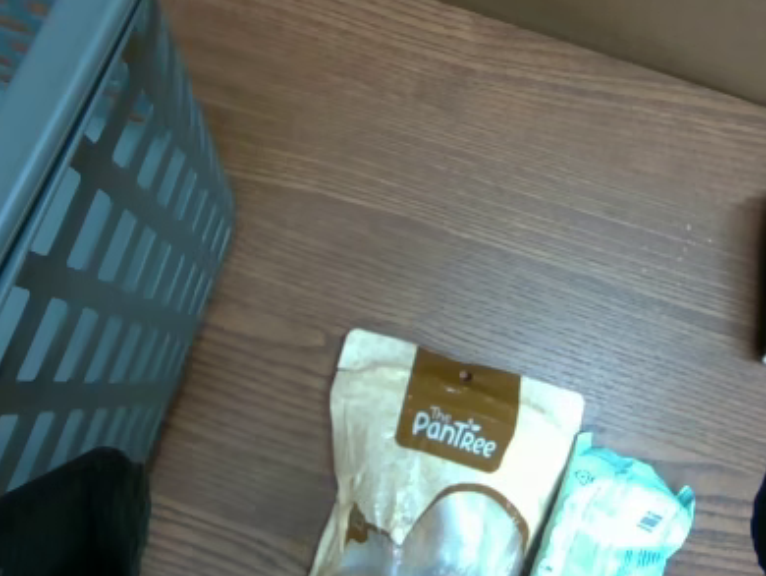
Operator: Sideways and up-down adjustment to point the claw at the teal pack?
a) left: 103 millimeters; down: 229 millimeters
b) right: 103 millimeters; down: 229 millimeters
c) left: 103 millimeters; up: 229 millimeters
d) right: 103 millimeters; up: 229 millimeters
Robot: b)
Operator: Sideways move to line up with the Pantree pouch at [454, 429], please. Report lengths in millimetres.
Robot: Right: 5 millimeters
Operator: Relative to the gripper, how far over to the left or right is the grey basket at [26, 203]?
a) right: 98 millimeters
b) left: 98 millimeters
Robot: b)
Operator: How should the TCP move vertically in its camera image, up or down, to point straight at the grey basket?
a) up
b) down
Robot: a)
Operator: fingertips to the teal pack, forward component along the tool axis only?
a) 366 millimeters
b) 679 millimeters
c) 1260 millimeters
d) 197 millimeters
Robot: d)
